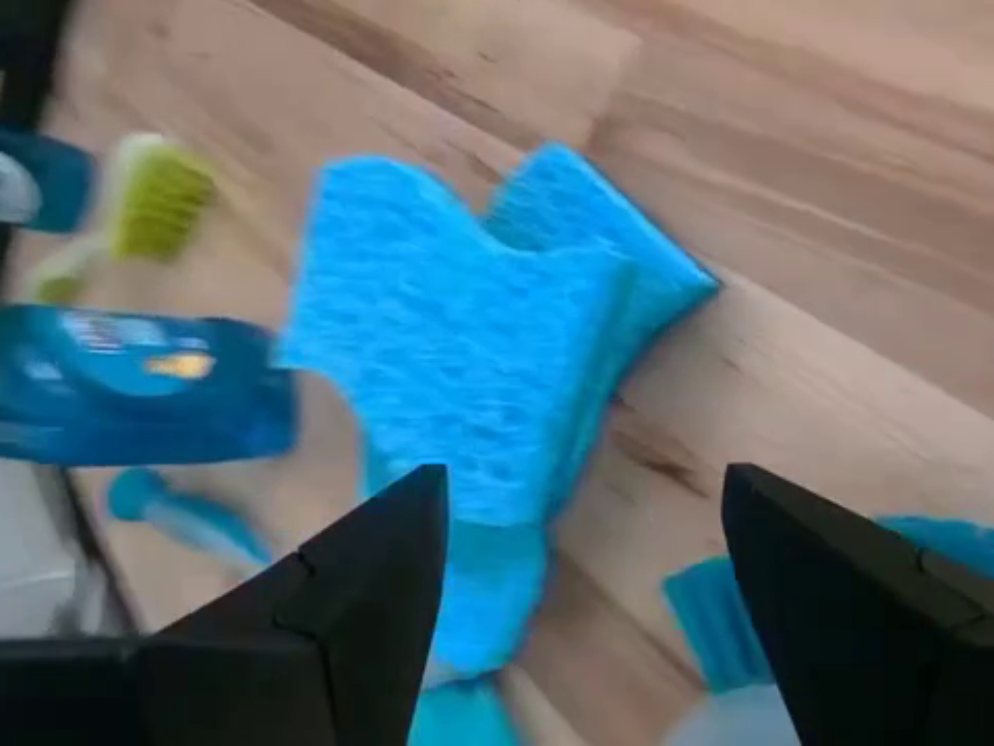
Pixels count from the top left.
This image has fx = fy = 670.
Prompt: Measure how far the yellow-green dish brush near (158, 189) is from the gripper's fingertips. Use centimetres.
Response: 32.4 cm

